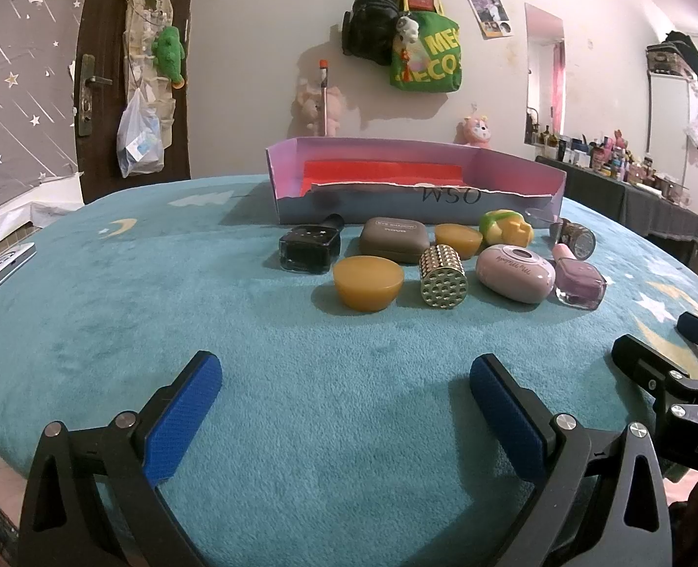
Please determine how far apart the surface at column 530, row 219 and the surface at column 115, row 96 are.
(a) 113 cm
(b) 216 cm

a

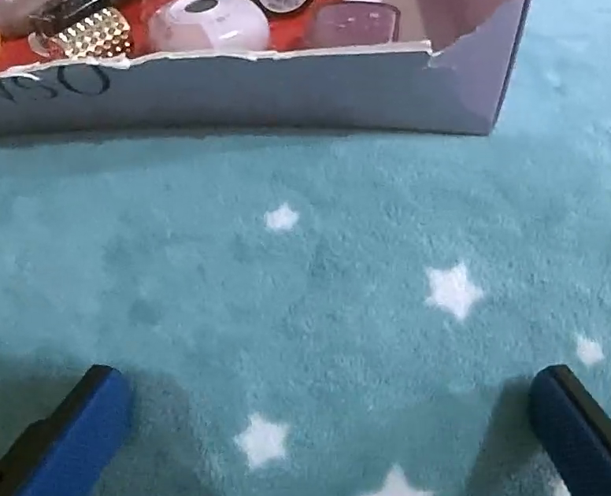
Please determine how far apart the surface at column 148, row 1 and the surface at column 61, row 204 are.
(a) 14 cm
(b) 61 cm
(c) 128 cm
(d) 29 cm

a

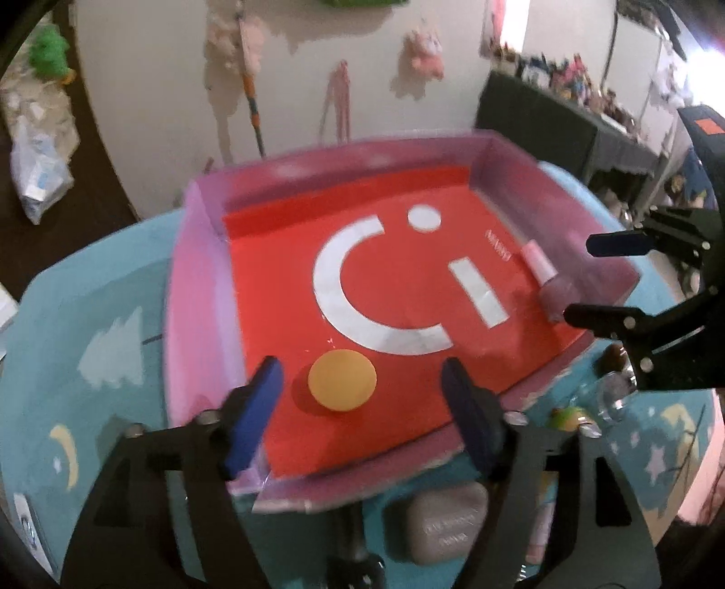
Please determine how far apart the surface at column 555, row 284 and the surface at column 212, row 405 are.
(a) 54 cm
(b) 25 cm
(c) 12 cm

b

